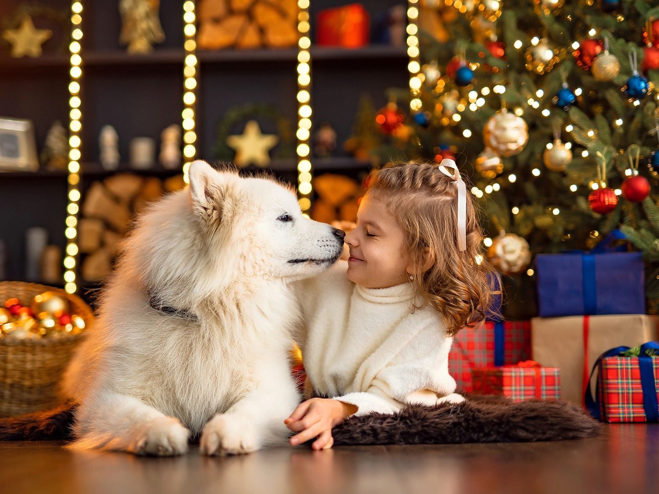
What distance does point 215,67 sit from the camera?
463cm

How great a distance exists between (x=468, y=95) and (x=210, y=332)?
2056 millimetres

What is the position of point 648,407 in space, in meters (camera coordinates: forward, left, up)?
(1.98, -1.08, -0.54)

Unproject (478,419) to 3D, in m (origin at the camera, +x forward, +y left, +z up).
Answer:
(1.57, -0.40, -0.46)

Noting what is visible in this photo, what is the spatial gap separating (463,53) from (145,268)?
6.97 ft

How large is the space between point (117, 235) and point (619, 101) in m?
3.41

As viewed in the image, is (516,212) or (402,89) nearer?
(516,212)

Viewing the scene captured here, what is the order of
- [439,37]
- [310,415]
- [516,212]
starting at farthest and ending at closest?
[439,37] > [516,212] > [310,415]

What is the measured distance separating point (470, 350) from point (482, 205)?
70 centimetres

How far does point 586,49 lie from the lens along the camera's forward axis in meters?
2.54

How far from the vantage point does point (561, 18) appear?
114 inches

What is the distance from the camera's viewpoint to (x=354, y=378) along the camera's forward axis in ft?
5.55

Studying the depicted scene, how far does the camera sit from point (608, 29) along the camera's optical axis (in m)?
2.64

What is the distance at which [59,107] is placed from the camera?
177 inches

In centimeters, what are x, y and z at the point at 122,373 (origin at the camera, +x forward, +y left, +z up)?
(144, 51, -31)

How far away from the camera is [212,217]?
152 cm

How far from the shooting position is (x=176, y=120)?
4738mm

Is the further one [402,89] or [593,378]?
[402,89]

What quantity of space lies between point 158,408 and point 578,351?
1646 millimetres

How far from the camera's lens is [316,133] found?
4.62 metres

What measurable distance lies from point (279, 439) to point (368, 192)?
31.5 inches

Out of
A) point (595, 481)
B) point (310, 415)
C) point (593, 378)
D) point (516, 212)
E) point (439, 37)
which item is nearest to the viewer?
point (595, 481)

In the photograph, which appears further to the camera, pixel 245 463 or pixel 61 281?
pixel 61 281
